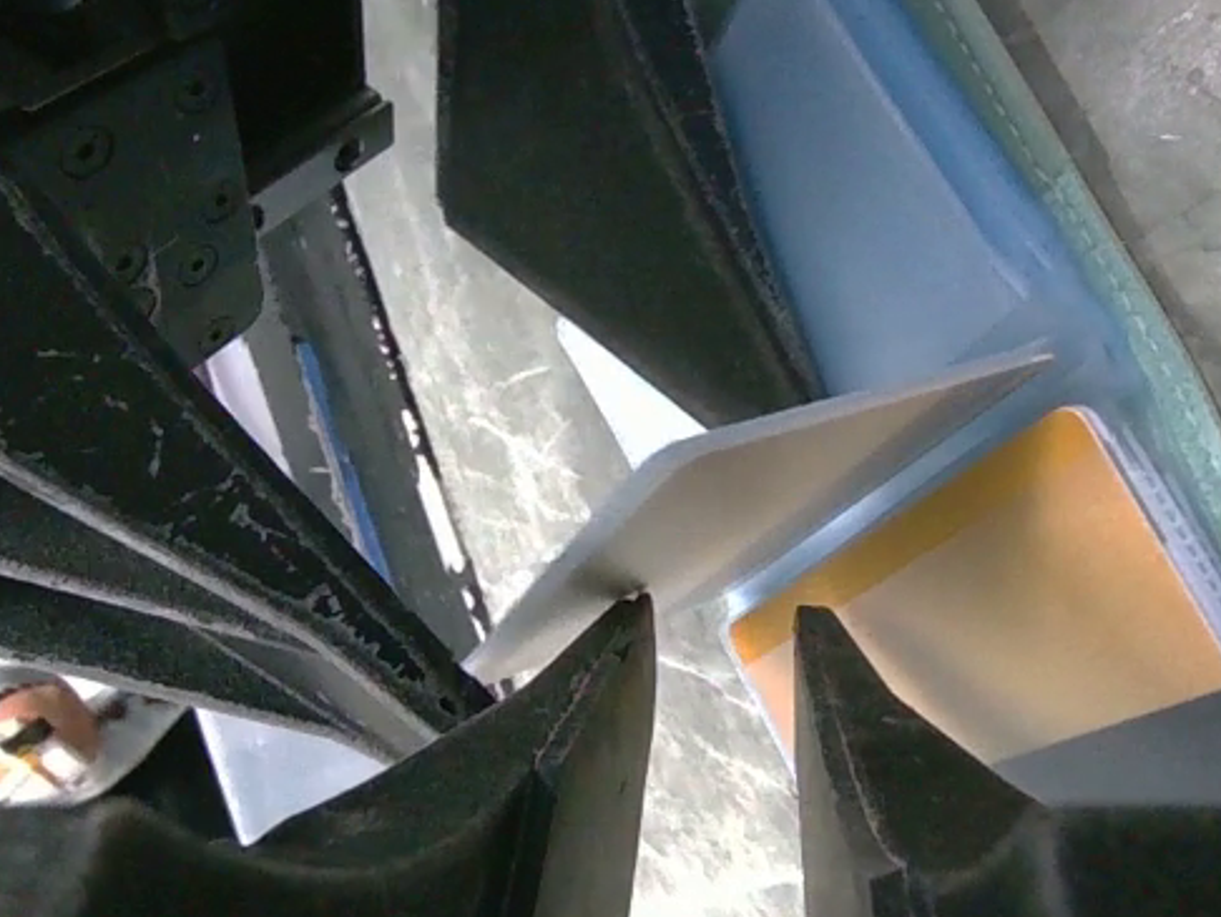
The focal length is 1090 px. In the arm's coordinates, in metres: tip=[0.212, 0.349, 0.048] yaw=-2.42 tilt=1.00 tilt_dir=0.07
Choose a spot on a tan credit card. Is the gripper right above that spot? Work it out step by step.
Tan credit card: at (1011, 599)
Going straight down, the gripper lands at: (858, 575)
Gap right in the picture ≈ 0.027 m
Gap up in the picture ≈ 0.005 m, after correcting for the viewing angle (in raw pixels, the point is below the landing spot)
Picture right, in the arm's axes = (cos(yaw), sin(yaw)) = (cos(-2.42), sin(-2.42)) = (-0.751, -0.661)
Picture up, in the arm's axes = (-sin(yaw), cos(yaw)) = (0.661, -0.751)
Move = gap right × picture right + gap up × picture up = 0.027 × (-0.751, -0.661) + 0.005 × (0.661, -0.751) = (-0.017, -0.022) m
New position = tip + move = (0.212, 0.349) + (-0.017, -0.022) = (0.195, 0.327) m
Distance to move = √((-0.017)² + (-0.022)²) = 0.028 m
Lined up (within 0.02 m)? 0.028 ≥ 0.02, so no
